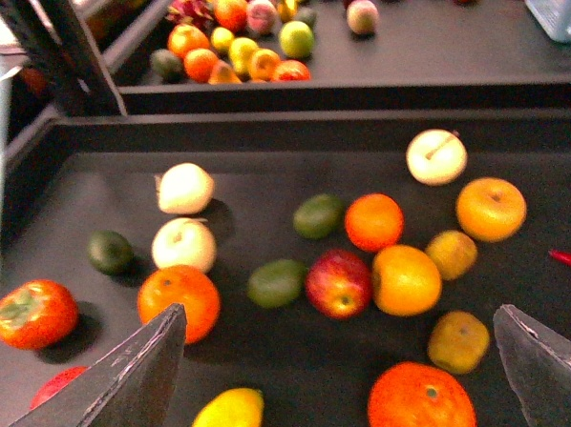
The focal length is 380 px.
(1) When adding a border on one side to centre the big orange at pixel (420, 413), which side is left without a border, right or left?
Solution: Left.
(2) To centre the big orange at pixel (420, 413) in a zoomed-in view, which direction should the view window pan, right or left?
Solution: Right.
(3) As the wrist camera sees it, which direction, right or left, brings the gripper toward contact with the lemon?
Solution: Left.
